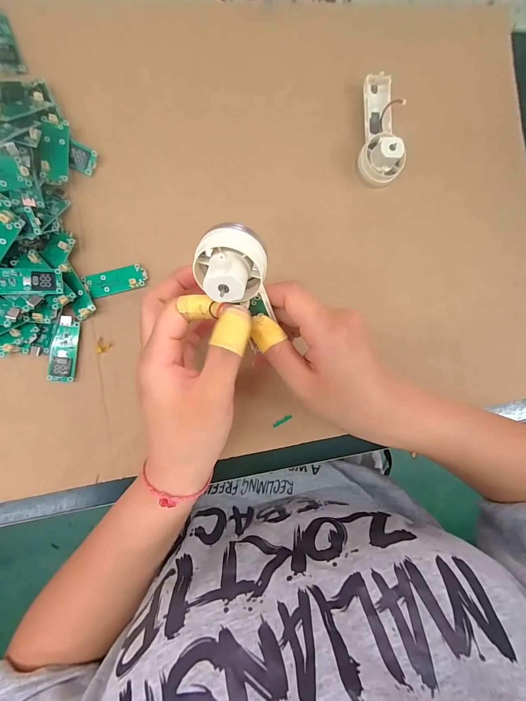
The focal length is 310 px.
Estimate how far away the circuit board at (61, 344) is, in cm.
24.6
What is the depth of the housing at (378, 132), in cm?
27.9
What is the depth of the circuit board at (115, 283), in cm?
25.5
